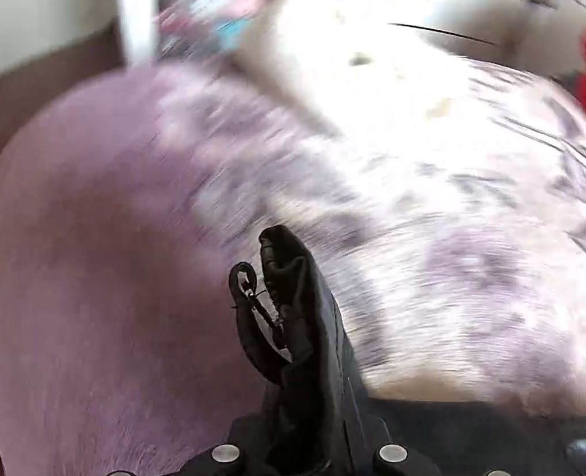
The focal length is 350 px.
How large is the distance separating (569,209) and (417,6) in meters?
0.88

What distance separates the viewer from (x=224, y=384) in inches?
7.34

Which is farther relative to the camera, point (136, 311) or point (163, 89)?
point (163, 89)

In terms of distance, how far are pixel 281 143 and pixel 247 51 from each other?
0.18 m

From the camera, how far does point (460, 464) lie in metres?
0.15

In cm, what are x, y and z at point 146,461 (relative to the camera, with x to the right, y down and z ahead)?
(-8.5, 12.0, 15.3)

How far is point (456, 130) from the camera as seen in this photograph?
38.1 cm

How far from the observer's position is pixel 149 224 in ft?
0.82

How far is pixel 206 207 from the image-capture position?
26.4 cm

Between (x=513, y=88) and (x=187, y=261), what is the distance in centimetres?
68.6

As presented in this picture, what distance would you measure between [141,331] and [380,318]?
15.4cm

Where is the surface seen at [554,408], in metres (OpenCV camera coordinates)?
(0.196, 0.120, 0.184)

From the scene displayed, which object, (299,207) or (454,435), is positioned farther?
(299,207)

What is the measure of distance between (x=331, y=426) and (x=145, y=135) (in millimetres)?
323

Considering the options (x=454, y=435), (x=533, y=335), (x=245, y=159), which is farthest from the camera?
(x=245, y=159)

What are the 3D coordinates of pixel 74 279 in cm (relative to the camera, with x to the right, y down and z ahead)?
(-15.9, 2.3, 21.7)

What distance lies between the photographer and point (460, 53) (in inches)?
42.58

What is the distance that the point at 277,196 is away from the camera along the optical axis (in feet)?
0.90

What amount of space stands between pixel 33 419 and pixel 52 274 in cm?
10.6

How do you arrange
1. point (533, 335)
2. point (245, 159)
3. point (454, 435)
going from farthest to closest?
point (245, 159), point (533, 335), point (454, 435)

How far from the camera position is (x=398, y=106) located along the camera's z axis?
36.5 cm

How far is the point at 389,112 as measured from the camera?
14.12 inches

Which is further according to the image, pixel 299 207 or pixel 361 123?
pixel 361 123
